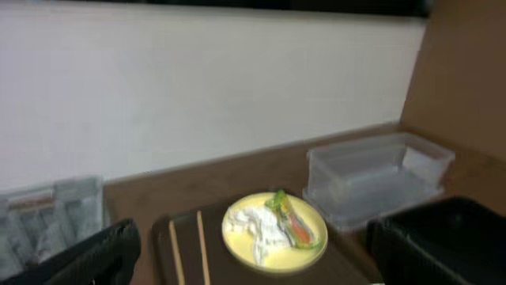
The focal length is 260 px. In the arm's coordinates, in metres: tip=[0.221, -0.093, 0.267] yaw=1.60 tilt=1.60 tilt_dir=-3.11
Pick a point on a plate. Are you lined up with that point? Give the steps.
Plate: at (288, 260)
Where the gripper would land if lowered vertically: below the image
Error right in the image ≈ 0.066 m
Error up in the image ≈ 0.221 m
Image right, in the arm's axes = (cos(yaw), sin(yaw)) = (cos(1.60), sin(1.60)) = (-0.029, 1.000)
Image up, in the arm's axes = (-sin(yaw), cos(yaw)) = (-1.000, -0.029)
Move = error right × image right + error up × image up = 0.066 × (-0.029, 1.000) + 0.221 × (-1.000, -0.029) = (-0.223, 0.060) m
New position = tip + move = (0.221, -0.093) + (-0.223, 0.060) = (-0.002, -0.033) m
Distance to move = √((-0.223)² + 0.060²) = 0.231 m
Lined up (within 0.02 m)? 0.231 ≥ 0.02, so no
